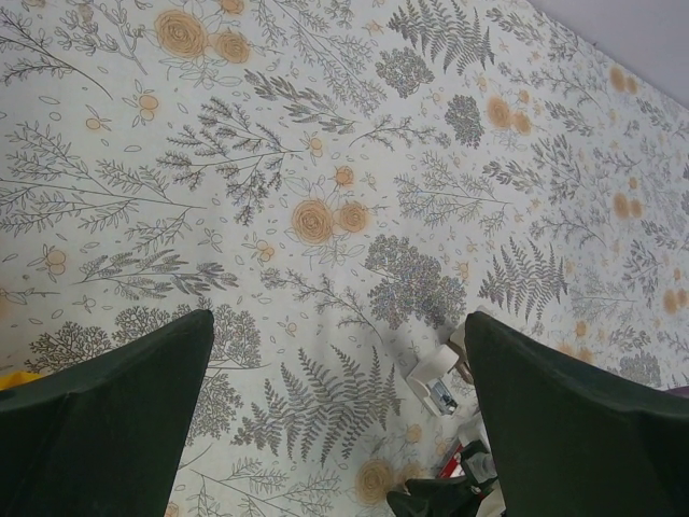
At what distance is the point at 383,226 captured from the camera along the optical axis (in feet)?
1.32

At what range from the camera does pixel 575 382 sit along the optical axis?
8.4 centimetres

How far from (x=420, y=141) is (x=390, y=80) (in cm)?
6.9

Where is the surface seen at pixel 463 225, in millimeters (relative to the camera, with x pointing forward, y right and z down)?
(453, 126, -42)

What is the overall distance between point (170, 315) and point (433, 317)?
24.5 cm

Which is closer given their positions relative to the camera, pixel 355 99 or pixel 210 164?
pixel 210 164

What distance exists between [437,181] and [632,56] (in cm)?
46.3

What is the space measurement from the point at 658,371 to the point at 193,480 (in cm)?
65.1

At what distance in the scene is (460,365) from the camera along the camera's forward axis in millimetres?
422

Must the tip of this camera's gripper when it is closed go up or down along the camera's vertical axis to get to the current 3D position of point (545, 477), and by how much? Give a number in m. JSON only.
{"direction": "down", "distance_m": 0.028}

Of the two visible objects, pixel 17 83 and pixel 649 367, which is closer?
pixel 17 83

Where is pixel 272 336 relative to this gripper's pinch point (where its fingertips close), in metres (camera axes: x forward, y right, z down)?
(0.191, -0.056, 0.040)

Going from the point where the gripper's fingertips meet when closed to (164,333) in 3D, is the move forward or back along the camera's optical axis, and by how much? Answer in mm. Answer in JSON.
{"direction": "back", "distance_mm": 33}

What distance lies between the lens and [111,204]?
294mm

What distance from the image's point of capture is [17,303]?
0.863 feet

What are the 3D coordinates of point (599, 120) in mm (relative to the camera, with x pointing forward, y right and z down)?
(604, 367, -210)

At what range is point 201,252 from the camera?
1.050 feet

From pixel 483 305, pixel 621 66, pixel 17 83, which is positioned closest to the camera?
pixel 17 83

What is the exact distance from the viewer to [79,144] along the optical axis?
288 mm

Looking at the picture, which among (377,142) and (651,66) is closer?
(377,142)

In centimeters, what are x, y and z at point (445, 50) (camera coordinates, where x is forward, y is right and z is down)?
(46.7, 11.0, -24.1)

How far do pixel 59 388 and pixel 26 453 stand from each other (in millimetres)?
18

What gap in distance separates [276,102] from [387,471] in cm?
34.2

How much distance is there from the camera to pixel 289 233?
356 millimetres

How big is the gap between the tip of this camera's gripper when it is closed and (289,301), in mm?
206

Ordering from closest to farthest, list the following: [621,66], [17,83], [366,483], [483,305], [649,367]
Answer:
[17,83]
[366,483]
[483,305]
[649,367]
[621,66]

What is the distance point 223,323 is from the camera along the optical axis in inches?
12.68
